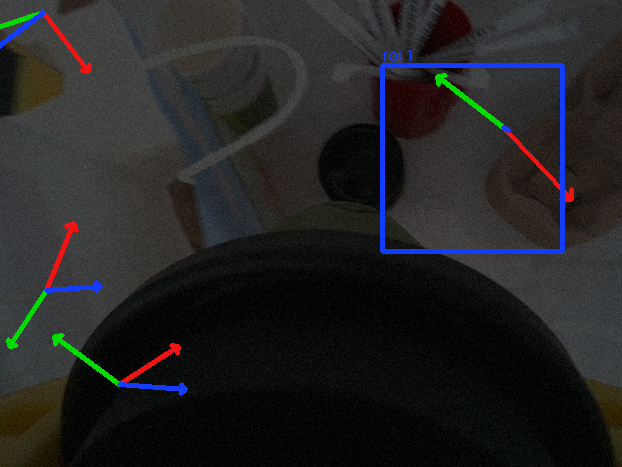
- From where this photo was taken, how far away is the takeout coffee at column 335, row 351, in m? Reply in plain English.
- Maybe 0.049 m.
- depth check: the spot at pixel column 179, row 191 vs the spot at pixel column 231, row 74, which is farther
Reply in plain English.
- The spot at pixel column 179, row 191 is deeper.
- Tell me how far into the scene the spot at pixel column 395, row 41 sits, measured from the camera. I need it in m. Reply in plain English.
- The camera is 0.368 m from the spot at pixel column 395, row 41.
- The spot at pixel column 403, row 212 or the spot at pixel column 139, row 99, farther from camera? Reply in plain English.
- The spot at pixel column 403, row 212 is further away.
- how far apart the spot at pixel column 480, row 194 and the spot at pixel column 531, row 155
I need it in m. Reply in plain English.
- 0.085 m or so.
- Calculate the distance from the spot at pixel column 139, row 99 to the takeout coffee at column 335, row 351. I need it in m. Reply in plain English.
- Around 0.317 m, point to point.
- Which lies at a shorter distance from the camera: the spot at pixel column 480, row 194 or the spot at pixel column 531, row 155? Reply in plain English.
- The spot at pixel column 531, row 155 is closer to the camera.
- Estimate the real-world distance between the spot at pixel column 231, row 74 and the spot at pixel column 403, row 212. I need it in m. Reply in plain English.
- roughly 0.235 m
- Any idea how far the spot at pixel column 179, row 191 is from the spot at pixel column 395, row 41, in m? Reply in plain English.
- 0.276 m or so.
